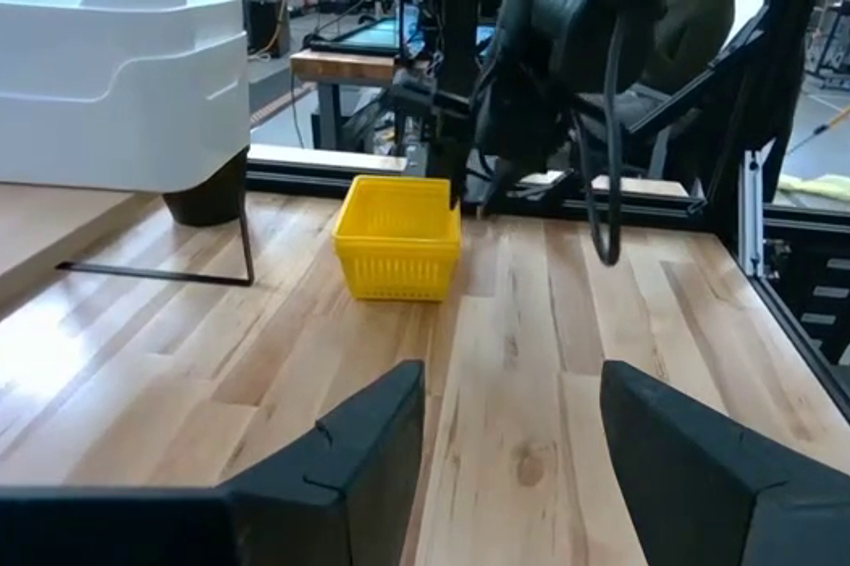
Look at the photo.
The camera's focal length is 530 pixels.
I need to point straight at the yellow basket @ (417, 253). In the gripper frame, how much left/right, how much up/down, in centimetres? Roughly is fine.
6 centimeters left, 7 centimeters down.
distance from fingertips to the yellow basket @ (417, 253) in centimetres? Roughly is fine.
36 centimeters.
